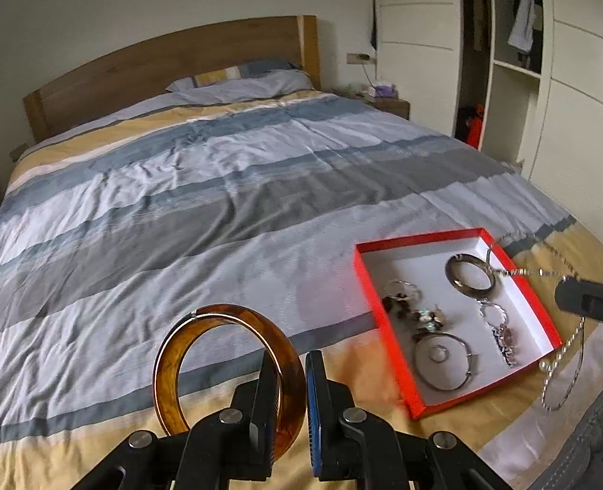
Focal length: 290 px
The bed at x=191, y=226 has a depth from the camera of 0.463 m.
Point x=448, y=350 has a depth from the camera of 0.271 m.
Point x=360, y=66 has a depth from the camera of 1.818 m.
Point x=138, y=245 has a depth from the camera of 0.429 m.
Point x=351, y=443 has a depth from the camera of 0.067 m.
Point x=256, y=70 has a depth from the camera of 1.466 m.
